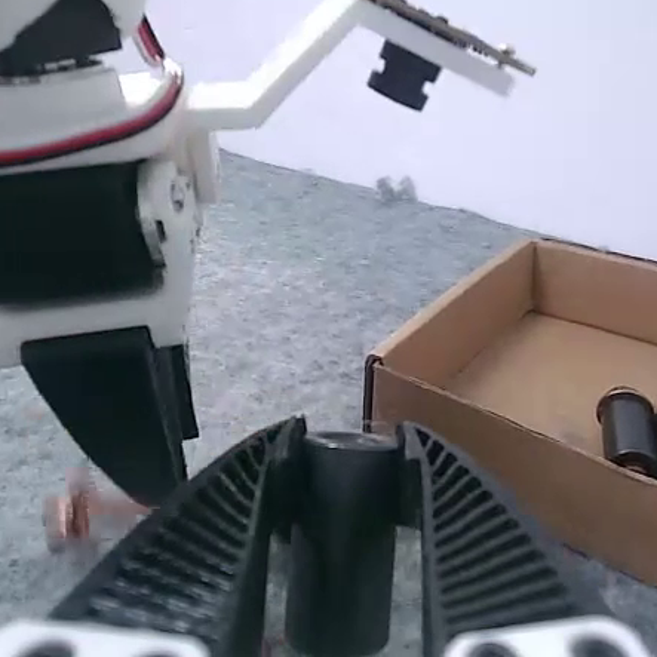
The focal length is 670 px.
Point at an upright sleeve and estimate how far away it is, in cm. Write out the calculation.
Pixel: (341, 540)
Edges: (291, 540), (395, 550)
Span in pixels = sqrt((395 - 291)^2 + (550 - 540)^2) = 104 px
Real span: about 2.0 cm
Distance from the camera = focal length * real span / span in pixels = 670 * 2.0 / 104 = 12.9 cm
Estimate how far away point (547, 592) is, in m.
0.085
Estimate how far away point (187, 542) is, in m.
0.094
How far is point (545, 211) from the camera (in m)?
0.492
